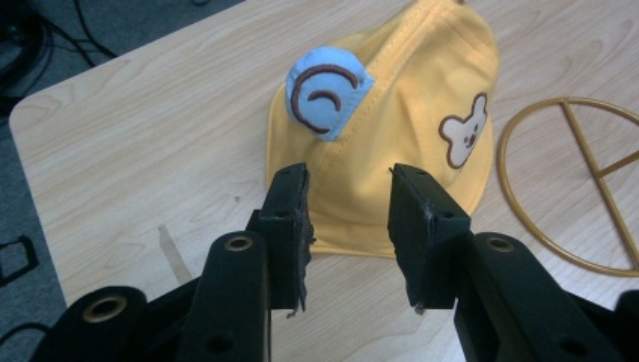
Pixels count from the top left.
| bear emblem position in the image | column 461, row 136 |
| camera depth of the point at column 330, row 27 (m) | 0.342 |
